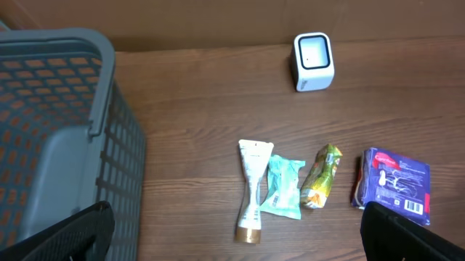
the yellow-green packet left or right of hand:
right
